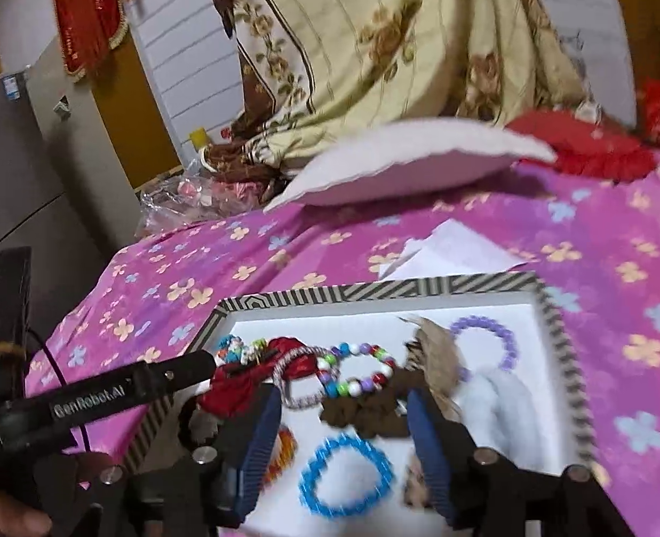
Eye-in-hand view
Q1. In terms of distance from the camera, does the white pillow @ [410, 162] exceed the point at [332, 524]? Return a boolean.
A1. True

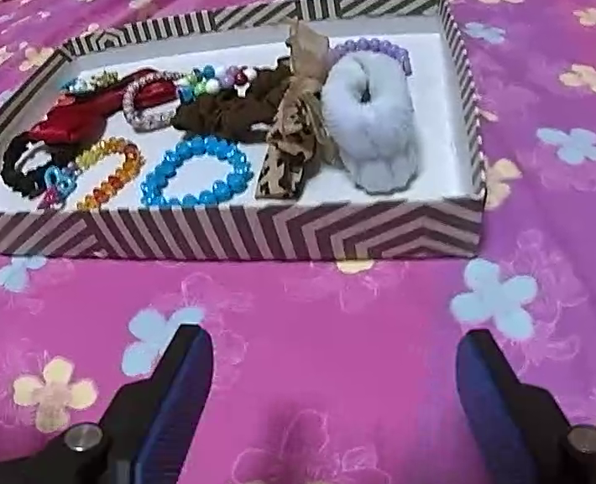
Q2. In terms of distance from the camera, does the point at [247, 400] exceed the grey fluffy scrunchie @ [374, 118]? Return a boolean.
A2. False

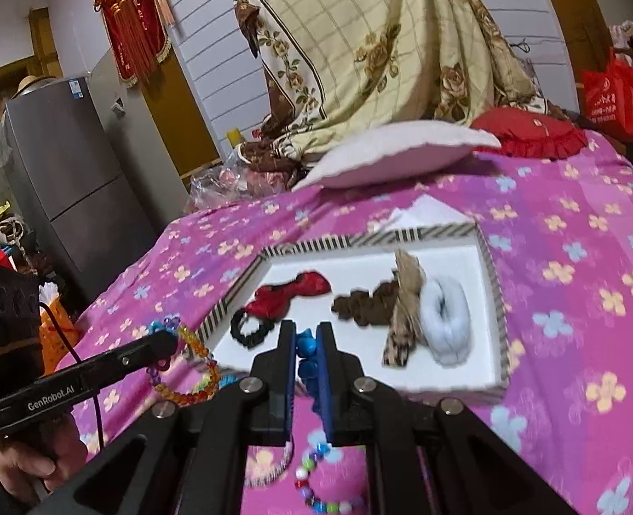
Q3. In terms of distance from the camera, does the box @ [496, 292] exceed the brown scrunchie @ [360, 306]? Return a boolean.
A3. False

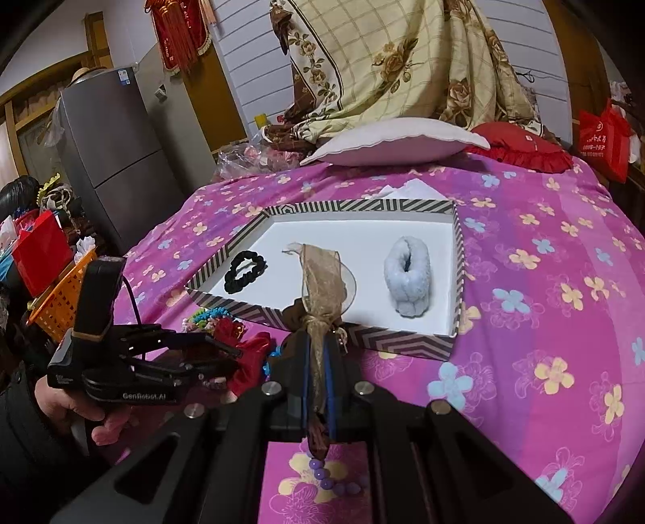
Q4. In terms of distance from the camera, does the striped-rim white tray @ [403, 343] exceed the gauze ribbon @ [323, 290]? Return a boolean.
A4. True

